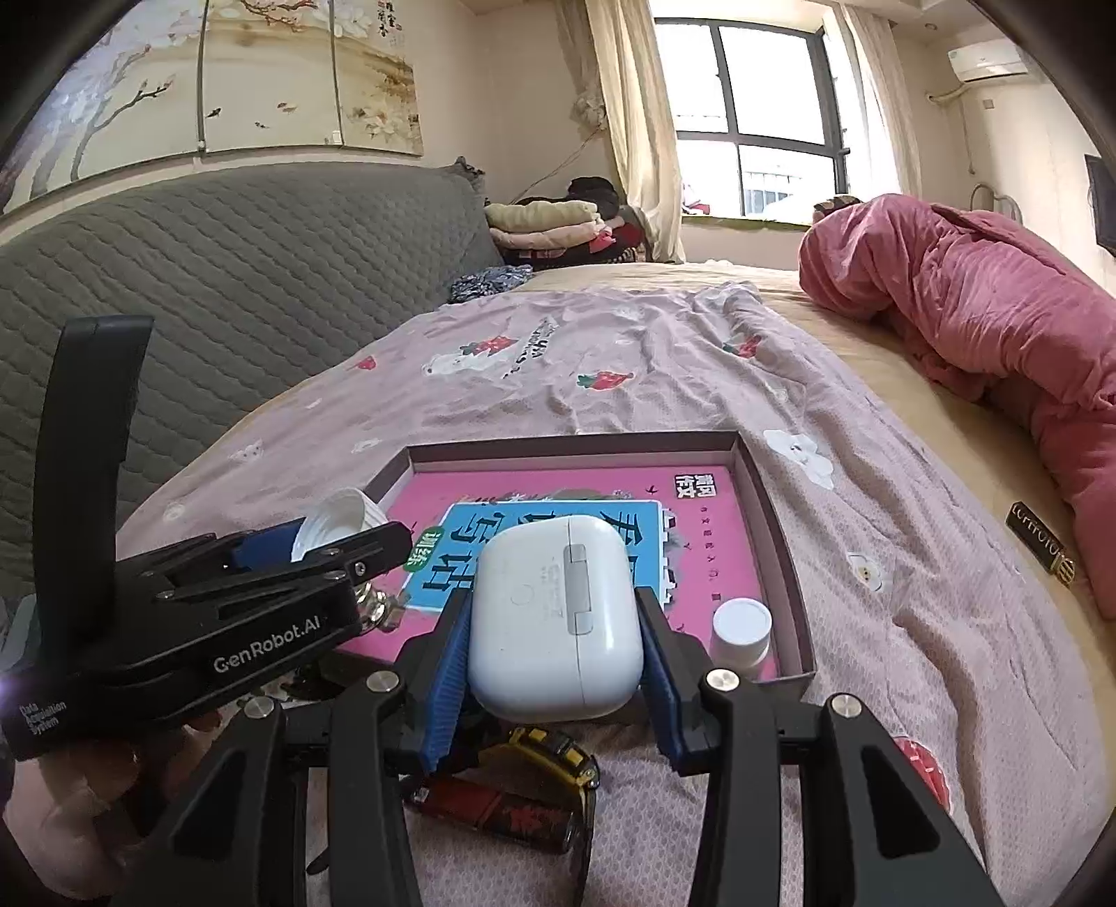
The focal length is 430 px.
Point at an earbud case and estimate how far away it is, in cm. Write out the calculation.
Location: (555, 618)
Edges: (471, 626), (636, 614)
Size in the image = √((636 - 471)² + (626 - 614)²) = 165 px
Physical size ≈ 4.0 cm
Distance = focal length · physical size / size in the image = 430 · 4.0 / 165 = 10.4 cm
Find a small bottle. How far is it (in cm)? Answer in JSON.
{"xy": [741, 632], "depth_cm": 15.4}
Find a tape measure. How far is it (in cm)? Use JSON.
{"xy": [559, 758], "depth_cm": 15.0}
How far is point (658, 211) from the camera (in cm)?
209.0
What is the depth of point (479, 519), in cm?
32.7
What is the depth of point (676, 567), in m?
0.26
